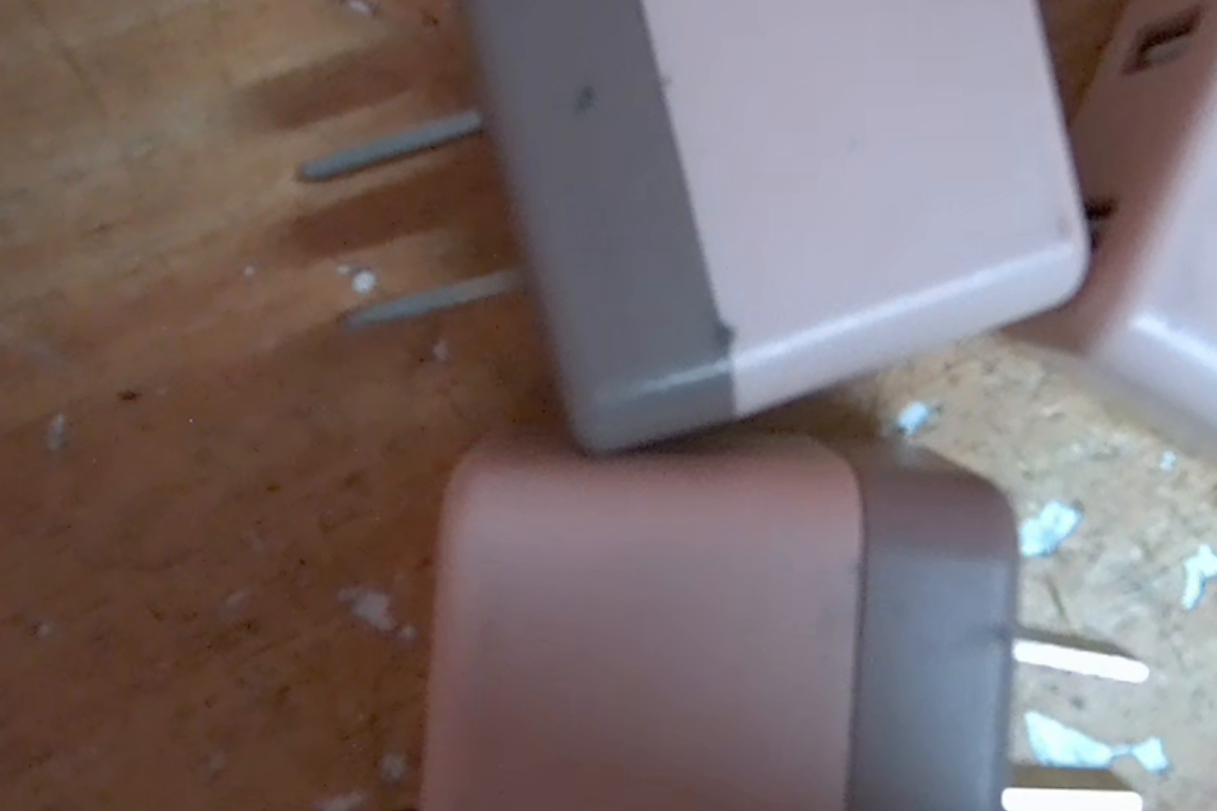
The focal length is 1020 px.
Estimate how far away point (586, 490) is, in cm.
8.0
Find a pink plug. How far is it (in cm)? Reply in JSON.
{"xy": [710, 742], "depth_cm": 7.8}
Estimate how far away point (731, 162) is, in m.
0.077
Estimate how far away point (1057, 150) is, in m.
0.081
